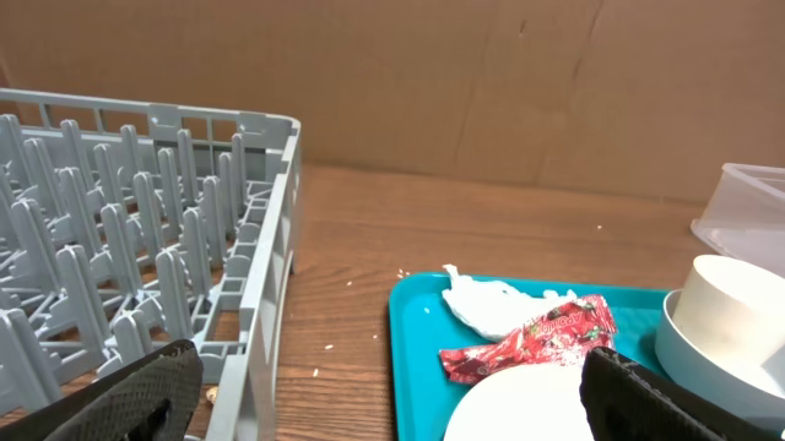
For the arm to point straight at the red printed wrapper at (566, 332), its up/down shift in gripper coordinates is 141 mm down.
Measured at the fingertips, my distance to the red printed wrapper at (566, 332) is 257 mm.
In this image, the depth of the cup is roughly 286 mm.
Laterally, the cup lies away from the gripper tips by 244 mm right.
